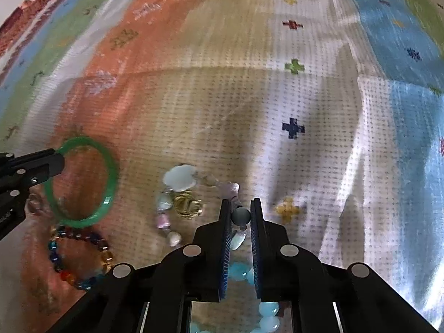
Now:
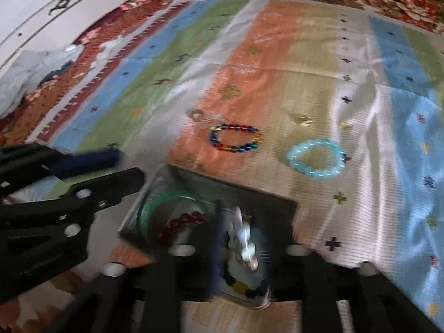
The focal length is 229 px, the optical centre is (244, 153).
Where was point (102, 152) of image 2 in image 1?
moved
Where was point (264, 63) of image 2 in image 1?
[134, 59]
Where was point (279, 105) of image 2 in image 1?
[144, 168]
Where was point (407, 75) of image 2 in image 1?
[408, 45]
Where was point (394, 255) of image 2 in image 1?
out of view
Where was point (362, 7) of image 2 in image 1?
out of view
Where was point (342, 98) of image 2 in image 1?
[283, 126]
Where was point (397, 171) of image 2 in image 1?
hidden
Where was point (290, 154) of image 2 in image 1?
hidden
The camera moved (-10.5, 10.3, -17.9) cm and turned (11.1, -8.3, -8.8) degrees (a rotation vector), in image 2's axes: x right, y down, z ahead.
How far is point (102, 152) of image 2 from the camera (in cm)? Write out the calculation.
Match in image 1: it moved, so can't triangulate
Depth by eye ≈ 14.6 cm
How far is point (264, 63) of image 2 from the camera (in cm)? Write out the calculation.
Match in image 1: (134, 59)
Lens distortion: too large to triangulate
Depth by eye ≈ 40.2 cm
